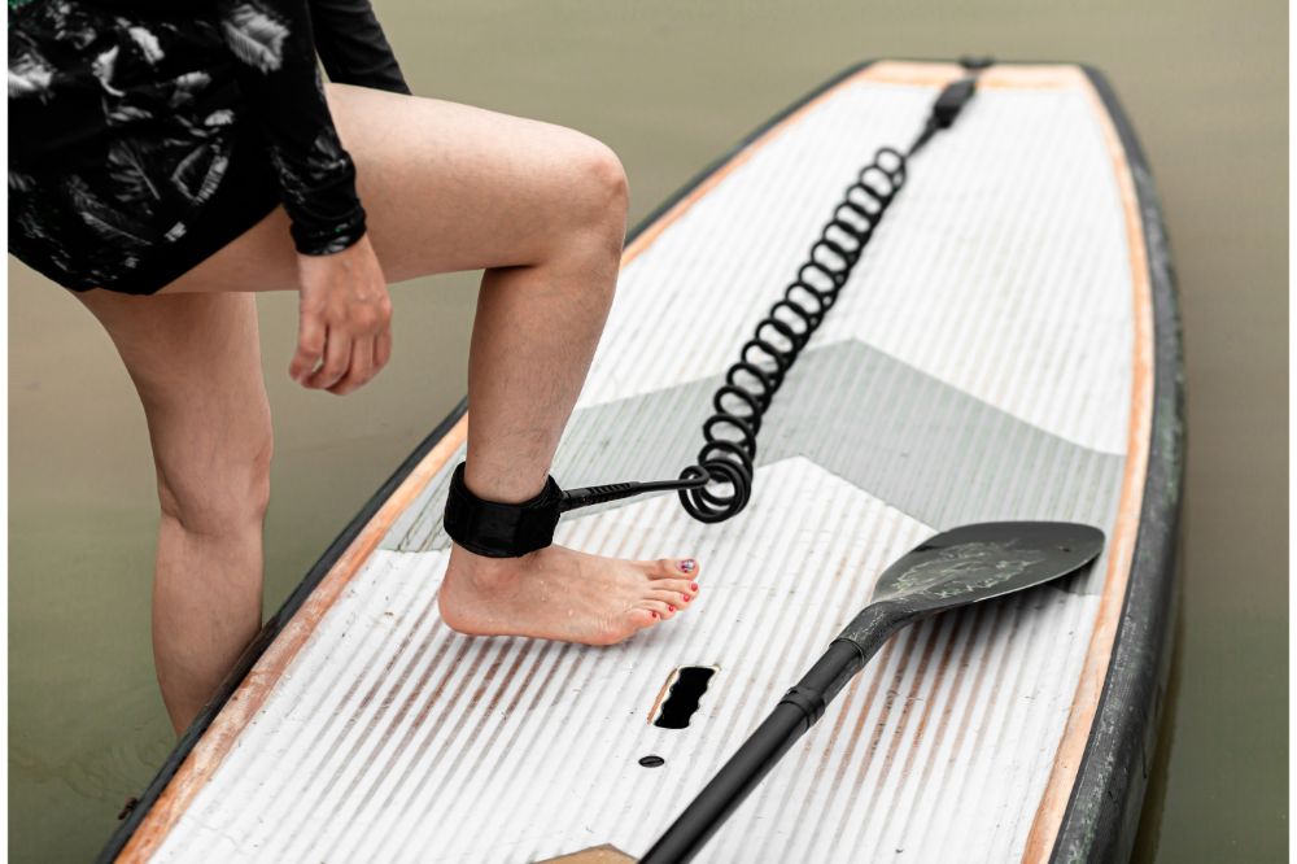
point-to-point distance the coiled leash @ (739, 378)–the paddle shaft @ (774, 734) = 0.74 m
breadth of the paddle shaft @ (774, 734) = 0.03 m
depth at the paddle shaft @ (774, 734) = 1.94 m
the coiled leash @ (739, 378) z distance from camera = 2.60 m
